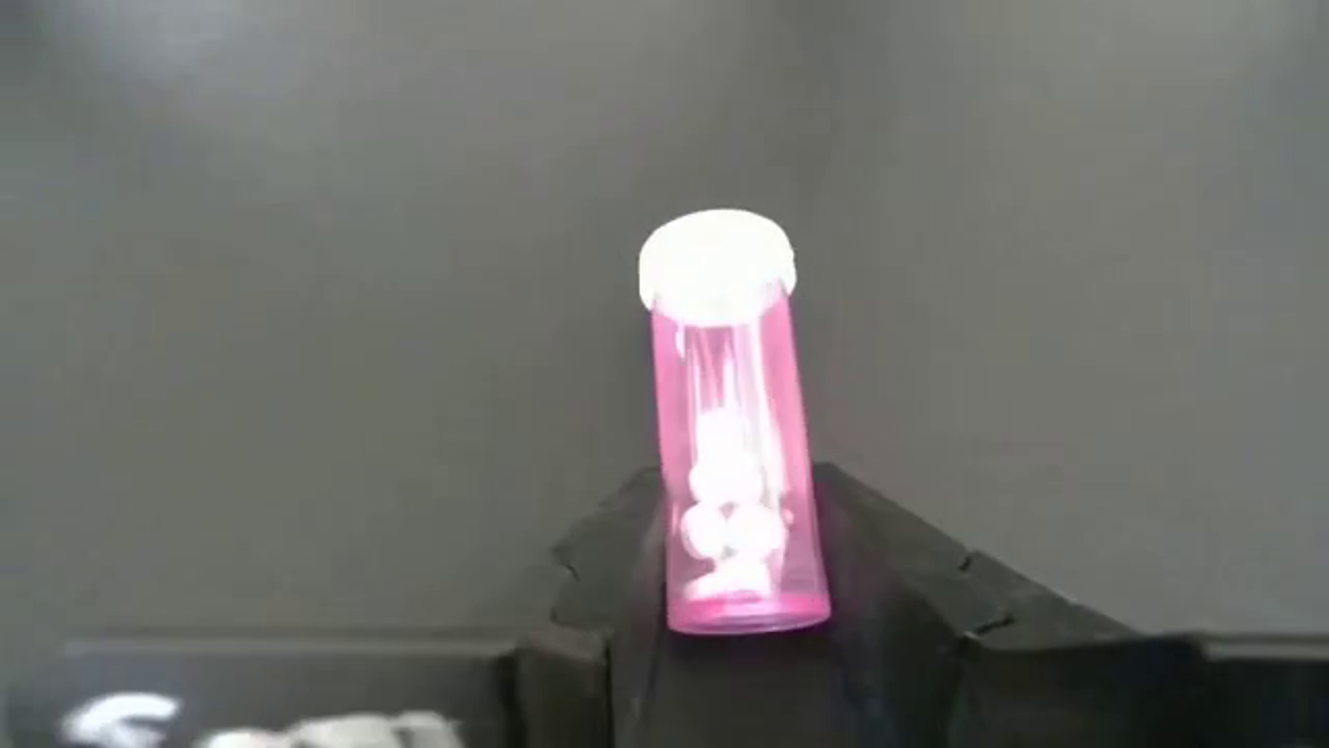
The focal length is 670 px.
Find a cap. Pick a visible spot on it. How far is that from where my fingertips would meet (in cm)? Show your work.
Where the fingertips would meet: at (732, 491), depth ~ 10.9 cm
Cap: at (717, 262), depth ~ 10.7 cm
Ahead = object depth - fingertip depth = 10.7 - 10.9 = -0.2 cm
Right of the fingertips ~ -0.3 cm
Down from the fingertips ~ -3.7 cm
Distance = sqrt(ahead**2 + right**2 + down**2) = sqrt((-0.2)**2 + (-0.3)**2 + (-3.7)**2) = 3.7 cm
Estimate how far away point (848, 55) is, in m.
0.150
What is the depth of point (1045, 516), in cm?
10.3
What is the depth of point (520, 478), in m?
0.113
